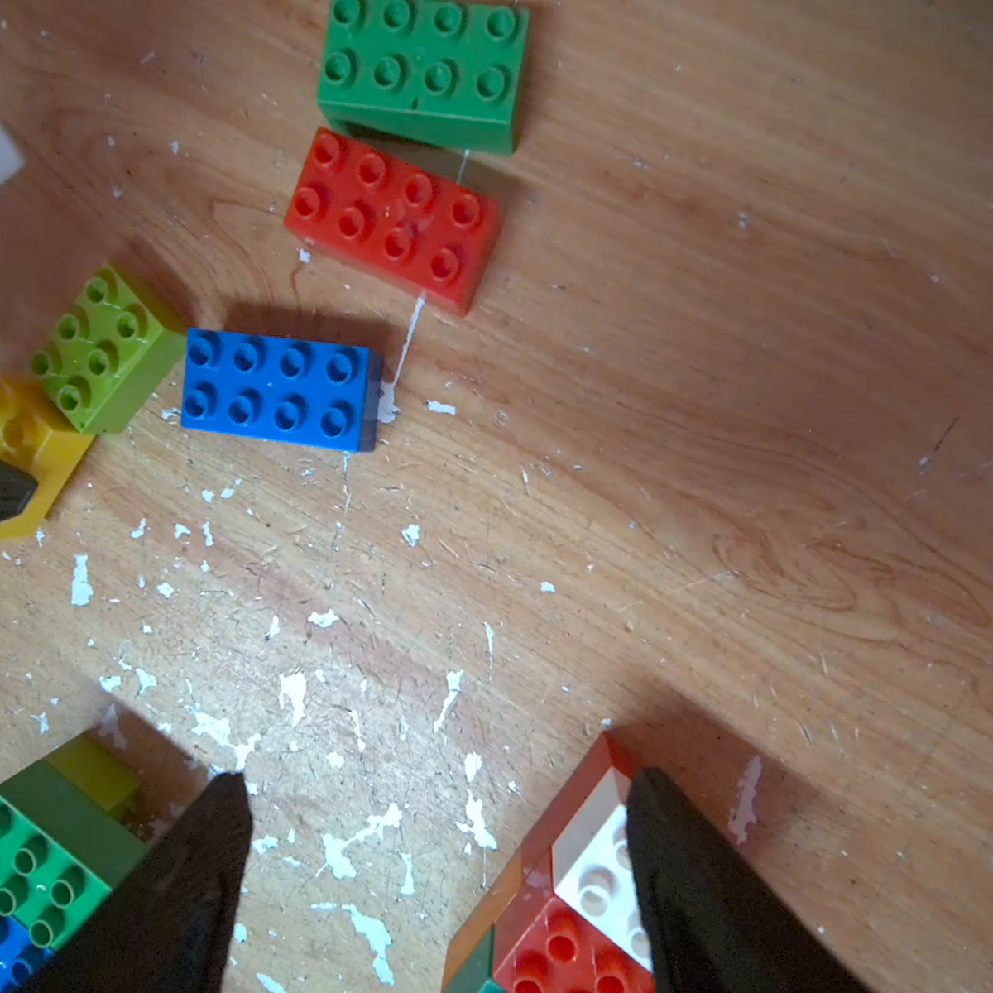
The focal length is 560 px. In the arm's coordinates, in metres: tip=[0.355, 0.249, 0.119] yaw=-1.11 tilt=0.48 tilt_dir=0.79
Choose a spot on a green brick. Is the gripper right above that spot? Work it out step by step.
Green brick: at (421, 67)
Where the gripper would land: (496, 636)
Gap right in the image ≈ -0.022 m
Gap up in the image ≈ 0.172 m
Image right, in the arm's axes = (cos(yaw), sin(yaw)) = (cos(-1.11), sin(-1.11)) = (0.445, -0.896)
Image up, in the arm's axes = (-sin(yaw), cos(yaw)) = (0.896, 0.445)
Move = gap right × image right + gap up × image up = -0.022 × (0.445, -0.896) + 0.172 × (0.896, 0.445) = (0.144, 0.096) m
Target = tip + move = (0.355, 0.249) + (0.144, 0.096) = (0.499, 0.345) m
Distance to move = √(0.144² + 0.096²) = 0.173 m
Lined up (within 0.02 m)? 0.173 ≥ 0.02, so no
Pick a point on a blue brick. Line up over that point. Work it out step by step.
Blue brick: at (261, 387)
Where the gripper would land: (496, 636)
Gap right in the image ≈ -0.078 m
Gap up in the image ≈ 0.080 m
Image right, in the arm's axes = (cos(yaw), sin(yaw)) = (cos(-1.11), sin(-1.11)) = (0.445, -0.896)
Image up, in the arm's axes = (-sin(yaw), cos(yaw)) = (0.896, 0.445)
Move = gap right × image right + gap up × image up = -0.078 × (0.445, -0.896) + 0.080 × (0.896, 0.445) = (0.037, 0.105) m
Target = tip + move = (0.355, 0.249) + (0.037, 0.105) = (0.392, 0.354) m
Distance to move = √(0.037² + 0.105²) = 0.111 m
Lined up to begin with (within 0.02 m)? 0.111 ≥ 0.02, so no
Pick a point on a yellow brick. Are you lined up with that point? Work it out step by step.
Yellow brick: at (19, 429)
Where the gripper would land: (496, 636)
Gap right in the image ≈ -0.171 m
Gap up in the image ≈ 0.068 m
Image right, in the arm's axes = (cos(yaw), sin(yaw)) = (cos(-1.11), sin(-1.11)) = (0.445, -0.896)
Image up, in the arm's axes = (-sin(yaw), cos(yaw)) = (0.896, 0.445)
Move = gap right × image right + gap up × image up = -0.171 × (0.445, -0.896) + 0.068 × (0.896, 0.445) = (-0.015, 0.183) m
Target = tip + move = (0.355, 0.249) + (-0.015, 0.183) = (0.340, 0.432) m
Distance to move = √((-0.015)² + 0.183²) = 0.184 m
Lined up (within 0.02 m)? 0.184 ≥ 0.02, so no
